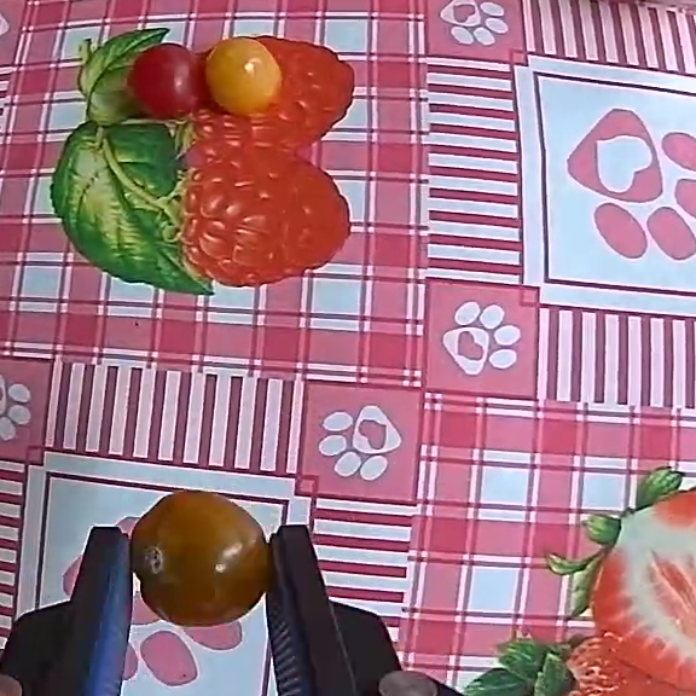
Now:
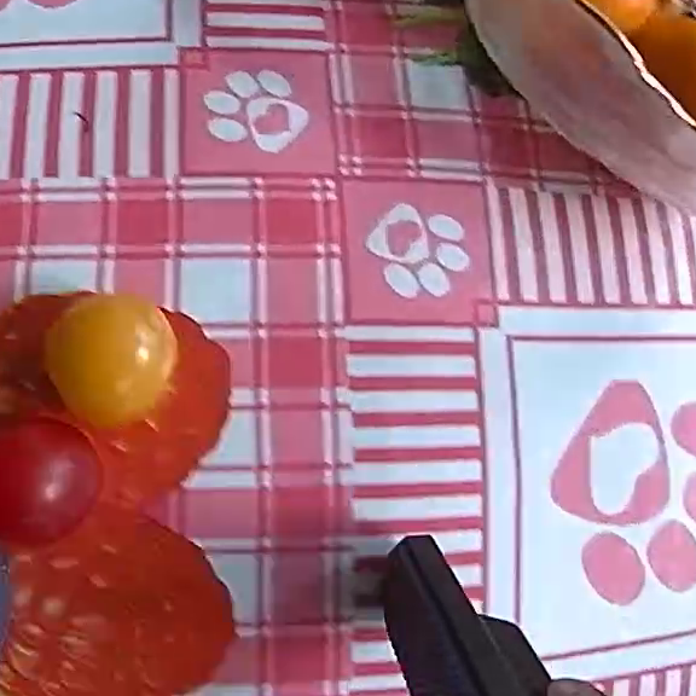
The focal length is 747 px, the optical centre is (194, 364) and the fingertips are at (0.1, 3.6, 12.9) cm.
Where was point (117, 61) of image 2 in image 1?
out of view
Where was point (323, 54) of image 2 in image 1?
out of view
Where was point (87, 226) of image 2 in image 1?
[269, 2]
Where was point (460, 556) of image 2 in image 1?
[502, 197]
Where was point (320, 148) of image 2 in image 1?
out of view
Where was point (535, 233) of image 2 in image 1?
[555, 17]
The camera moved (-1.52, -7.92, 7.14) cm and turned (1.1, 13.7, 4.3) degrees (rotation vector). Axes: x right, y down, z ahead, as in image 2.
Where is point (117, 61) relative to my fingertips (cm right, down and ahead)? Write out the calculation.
Same point in image 1: out of view, so can't triangulate
Depth ~ 14.0 cm
Right of the camera ~ -1.5 cm
Down from the camera ~ -6.1 cm
From the fingertips = (right, down, depth) - fingertips = (-1.5, -6.1, 14.0) - (0.1, 3.6, 12.9) = (-1.6, -9.7, 1.1) cm
Between the fingers? no
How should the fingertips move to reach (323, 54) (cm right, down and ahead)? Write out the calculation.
Same point in image 1: out of view, so can't triangulate
Depth ~ 14.0 cm
Right of the camera ~ 2.6 cm
Down from the camera ~ -6.3 cm
From the fingertips = (right, down, depth) - fingertips = (2.6, -6.3, 14.0) - (0.1, 3.6, 12.9) = (2.5, -9.9, 1.1) cm
Between the fingers? no
